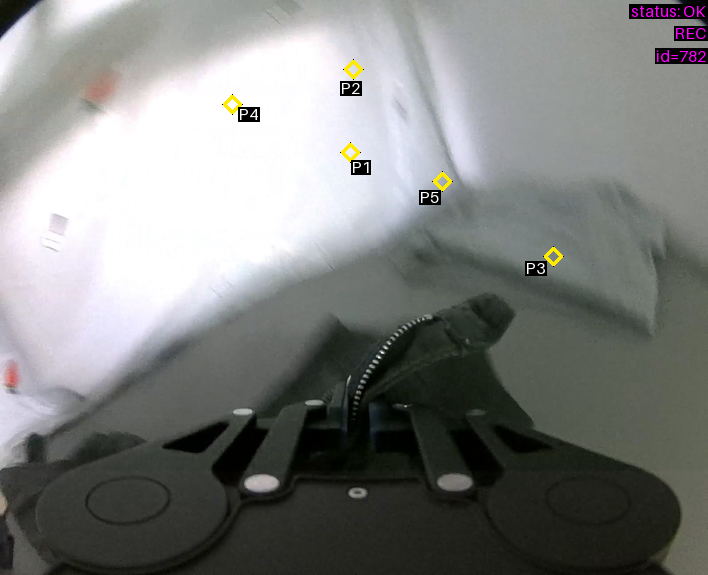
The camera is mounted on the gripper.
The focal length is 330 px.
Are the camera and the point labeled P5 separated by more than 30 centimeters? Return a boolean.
true

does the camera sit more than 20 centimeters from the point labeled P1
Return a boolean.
true

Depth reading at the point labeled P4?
38.8 centimeters

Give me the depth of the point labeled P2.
44.3 centimeters

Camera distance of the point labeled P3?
35.7 centimeters

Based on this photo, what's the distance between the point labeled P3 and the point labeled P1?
35.3 centimeters

